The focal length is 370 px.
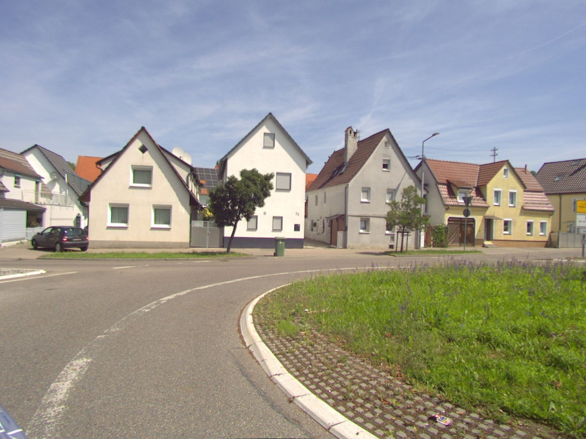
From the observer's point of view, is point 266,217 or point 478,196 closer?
point 266,217

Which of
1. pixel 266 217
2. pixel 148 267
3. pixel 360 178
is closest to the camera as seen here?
pixel 148 267

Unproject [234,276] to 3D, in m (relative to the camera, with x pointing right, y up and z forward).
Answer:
(-1.97, -1.84, 12.17)

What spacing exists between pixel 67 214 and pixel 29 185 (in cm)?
391

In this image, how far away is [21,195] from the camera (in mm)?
26466

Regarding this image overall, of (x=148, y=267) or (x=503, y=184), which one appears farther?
(x=503, y=184)

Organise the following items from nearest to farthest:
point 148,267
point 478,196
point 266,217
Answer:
1. point 148,267
2. point 266,217
3. point 478,196

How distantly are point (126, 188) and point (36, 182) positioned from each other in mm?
11840

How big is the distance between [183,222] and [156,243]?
2172 mm

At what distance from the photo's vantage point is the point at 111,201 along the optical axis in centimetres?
2250

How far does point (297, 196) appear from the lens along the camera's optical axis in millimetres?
25616

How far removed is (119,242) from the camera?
74.1ft

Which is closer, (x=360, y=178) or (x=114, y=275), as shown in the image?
(x=114, y=275)

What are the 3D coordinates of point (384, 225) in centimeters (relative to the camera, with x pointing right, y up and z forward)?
(676, -41, 2752)

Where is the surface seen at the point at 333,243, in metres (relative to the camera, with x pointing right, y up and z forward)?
(3.12, -1.81, 28.74)

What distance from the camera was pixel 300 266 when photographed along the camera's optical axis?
52.2 feet

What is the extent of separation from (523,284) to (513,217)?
30669mm

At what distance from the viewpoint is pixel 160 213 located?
23557 mm

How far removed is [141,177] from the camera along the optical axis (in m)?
23.3

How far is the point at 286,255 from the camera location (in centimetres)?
2220

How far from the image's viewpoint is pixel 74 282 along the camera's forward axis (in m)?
10.0

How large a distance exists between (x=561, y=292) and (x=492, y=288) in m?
0.91

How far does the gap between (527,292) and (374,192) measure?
2157 centimetres
